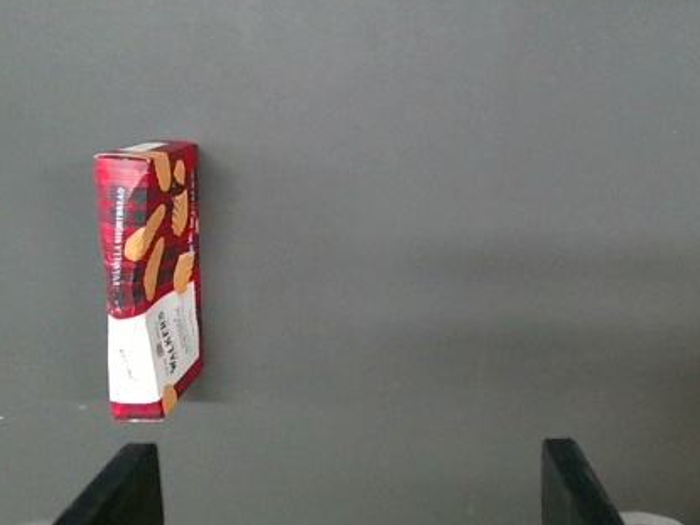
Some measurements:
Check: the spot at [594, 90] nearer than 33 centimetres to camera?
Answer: No.
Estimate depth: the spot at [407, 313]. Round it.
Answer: 57 centimetres.
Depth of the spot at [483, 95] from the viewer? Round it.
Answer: 52 centimetres.
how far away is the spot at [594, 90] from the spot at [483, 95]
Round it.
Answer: 9 centimetres.
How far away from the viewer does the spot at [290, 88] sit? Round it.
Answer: 53 centimetres.
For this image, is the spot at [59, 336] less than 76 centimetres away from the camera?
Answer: Yes.
